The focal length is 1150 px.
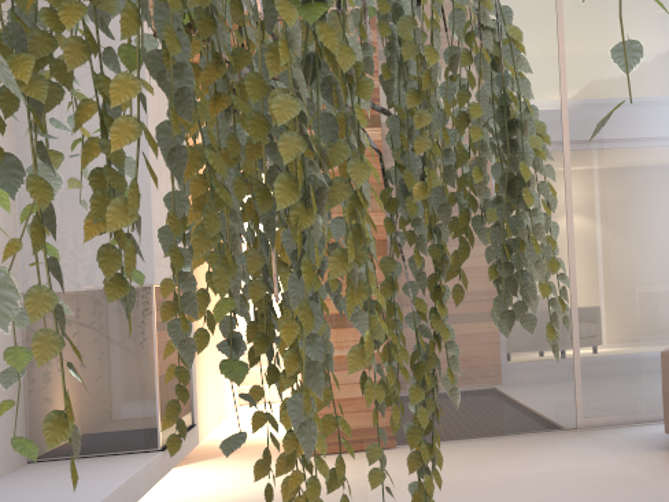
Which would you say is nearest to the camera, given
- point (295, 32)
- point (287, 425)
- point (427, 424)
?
point (295, 32)

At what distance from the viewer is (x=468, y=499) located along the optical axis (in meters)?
3.18

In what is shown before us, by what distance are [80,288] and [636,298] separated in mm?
1499

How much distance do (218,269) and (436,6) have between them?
44cm

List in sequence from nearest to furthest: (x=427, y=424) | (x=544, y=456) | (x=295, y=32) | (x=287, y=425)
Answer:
(x=295, y=32), (x=287, y=425), (x=427, y=424), (x=544, y=456)

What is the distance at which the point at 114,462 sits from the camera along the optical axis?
3199 millimetres

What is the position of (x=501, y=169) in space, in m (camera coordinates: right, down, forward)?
(0.17, -0.09, 1.22)

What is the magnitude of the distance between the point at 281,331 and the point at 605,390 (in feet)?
7.50

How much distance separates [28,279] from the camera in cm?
322

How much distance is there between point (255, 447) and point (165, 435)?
24 cm

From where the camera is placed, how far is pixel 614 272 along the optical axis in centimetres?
320

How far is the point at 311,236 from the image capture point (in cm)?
79

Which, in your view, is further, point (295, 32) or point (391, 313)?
point (391, 313)

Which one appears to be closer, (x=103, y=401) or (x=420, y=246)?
(x=420, y=246)

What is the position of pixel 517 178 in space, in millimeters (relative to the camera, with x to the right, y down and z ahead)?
(186, -74, 1177)

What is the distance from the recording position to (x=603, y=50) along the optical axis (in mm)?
3231

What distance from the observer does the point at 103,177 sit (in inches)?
30.1

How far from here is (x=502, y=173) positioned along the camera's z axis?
47.0 inches

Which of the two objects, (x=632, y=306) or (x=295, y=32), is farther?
(x=632, y=306)

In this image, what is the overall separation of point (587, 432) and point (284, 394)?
0.85m

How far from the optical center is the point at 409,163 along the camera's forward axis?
3.93 ft

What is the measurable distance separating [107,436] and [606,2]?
1790mm

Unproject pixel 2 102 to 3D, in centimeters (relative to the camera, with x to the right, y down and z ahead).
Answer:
(-21, -10, 83)
